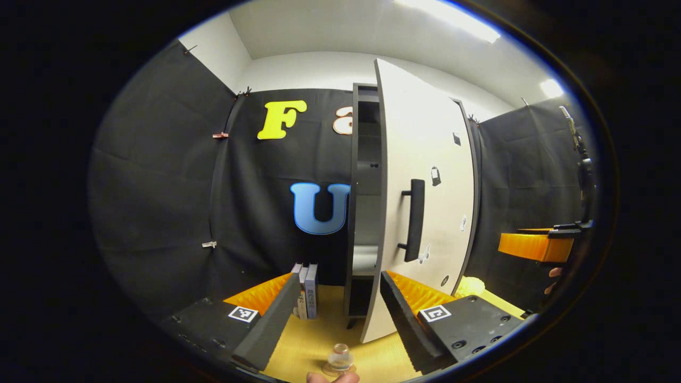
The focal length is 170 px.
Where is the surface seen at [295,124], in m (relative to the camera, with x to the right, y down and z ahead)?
(-0.257, -0.461, 0.906)

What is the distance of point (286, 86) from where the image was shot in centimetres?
93.4

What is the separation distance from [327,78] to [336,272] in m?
1.43

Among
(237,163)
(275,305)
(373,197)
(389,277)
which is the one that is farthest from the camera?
(237,163)

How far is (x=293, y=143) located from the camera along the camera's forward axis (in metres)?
0.90

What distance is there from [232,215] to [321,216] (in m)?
0.52

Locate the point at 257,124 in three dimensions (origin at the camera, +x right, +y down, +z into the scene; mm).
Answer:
(-505, -487, 884)

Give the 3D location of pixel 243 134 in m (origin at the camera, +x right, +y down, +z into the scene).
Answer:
(-0.585, -0.412, 0.866)

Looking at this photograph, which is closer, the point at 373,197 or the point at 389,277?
the point at 389,277

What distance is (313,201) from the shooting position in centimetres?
87.9

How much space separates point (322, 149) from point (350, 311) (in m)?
0.89

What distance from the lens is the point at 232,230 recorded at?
83.3 cm

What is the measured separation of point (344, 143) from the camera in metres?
0.91

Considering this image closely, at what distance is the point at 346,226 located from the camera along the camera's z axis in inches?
34.34

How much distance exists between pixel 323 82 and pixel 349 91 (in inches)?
8.28

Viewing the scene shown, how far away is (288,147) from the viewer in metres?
0.89

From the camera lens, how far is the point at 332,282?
85.5 centimetres

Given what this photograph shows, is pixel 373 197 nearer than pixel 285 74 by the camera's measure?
Yes

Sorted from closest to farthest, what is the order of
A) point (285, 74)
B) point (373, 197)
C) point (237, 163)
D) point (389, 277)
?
point (389, 277) → point (373, 197) → point (237, 163) → point (285, 74)

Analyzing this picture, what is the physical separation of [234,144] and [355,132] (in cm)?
79.4

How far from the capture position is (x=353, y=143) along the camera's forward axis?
42.9cm

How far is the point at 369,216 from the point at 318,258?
0.40 m

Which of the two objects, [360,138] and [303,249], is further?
[303,249]
